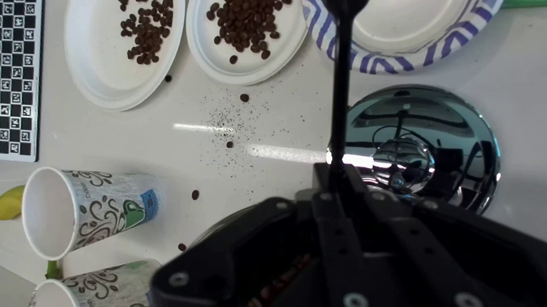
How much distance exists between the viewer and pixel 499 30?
232 millimetres

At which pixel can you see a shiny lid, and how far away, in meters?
(410,115), 0.247 meters

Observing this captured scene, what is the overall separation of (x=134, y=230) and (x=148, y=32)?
0.247m

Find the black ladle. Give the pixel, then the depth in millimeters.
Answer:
(340,94), 143 millimeters

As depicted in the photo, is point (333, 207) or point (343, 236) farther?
point (333, 207)

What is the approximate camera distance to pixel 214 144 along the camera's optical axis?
13.57 inches

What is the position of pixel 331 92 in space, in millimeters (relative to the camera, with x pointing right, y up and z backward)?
(51, 57, -288)

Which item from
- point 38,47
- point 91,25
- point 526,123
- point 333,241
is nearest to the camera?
point 333,241

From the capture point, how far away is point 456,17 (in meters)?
0.238

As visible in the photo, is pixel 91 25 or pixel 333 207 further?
pixel 91 25

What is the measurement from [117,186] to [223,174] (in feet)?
0.355

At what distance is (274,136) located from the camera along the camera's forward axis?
0.313 meters

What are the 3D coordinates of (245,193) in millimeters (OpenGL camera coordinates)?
(-31, -41, -328)

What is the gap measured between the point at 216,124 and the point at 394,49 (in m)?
0.191

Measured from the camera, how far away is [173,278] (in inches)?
3.33

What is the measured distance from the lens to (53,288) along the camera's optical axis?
30.2 cm

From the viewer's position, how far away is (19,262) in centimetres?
51.8

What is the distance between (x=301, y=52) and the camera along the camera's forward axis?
30.0 centimetres

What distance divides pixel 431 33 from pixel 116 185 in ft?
1.064
